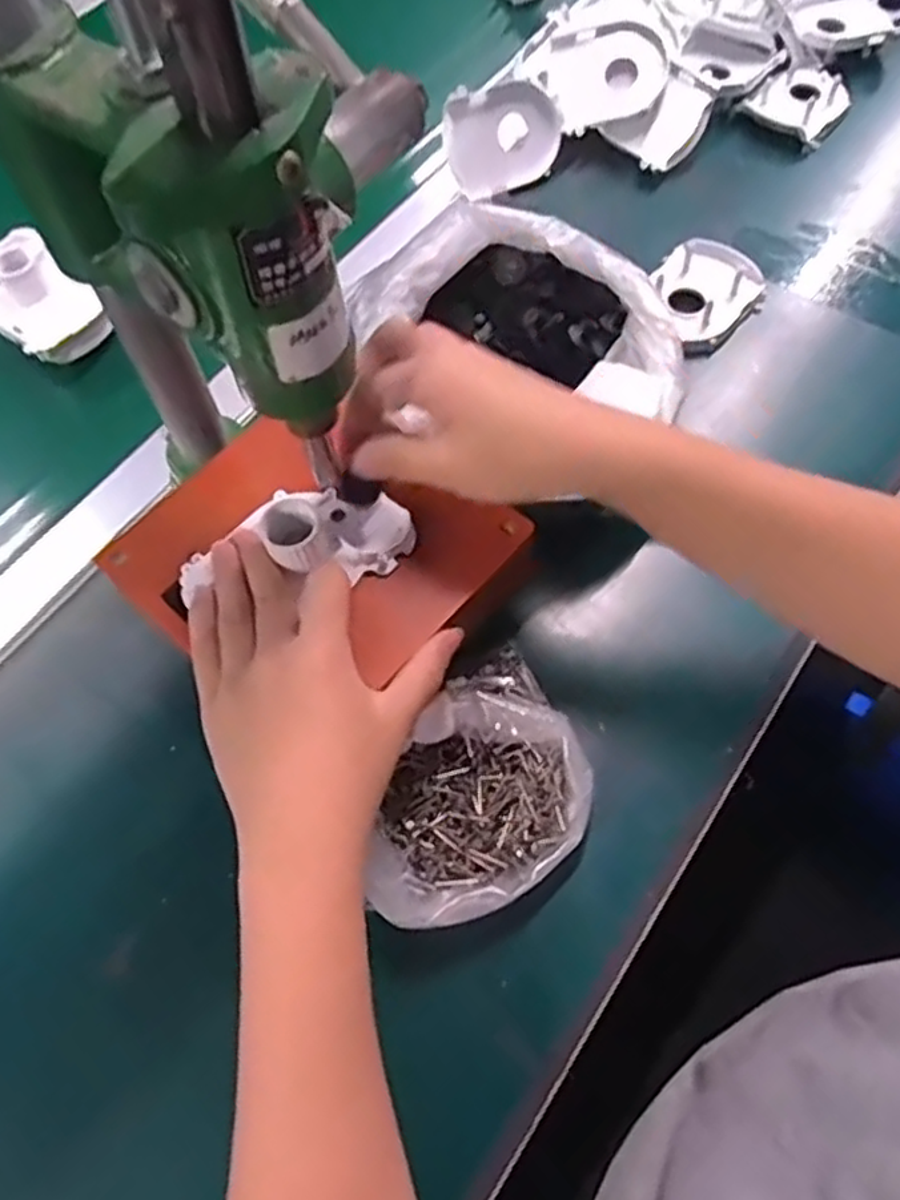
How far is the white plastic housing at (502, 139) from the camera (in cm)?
59.9
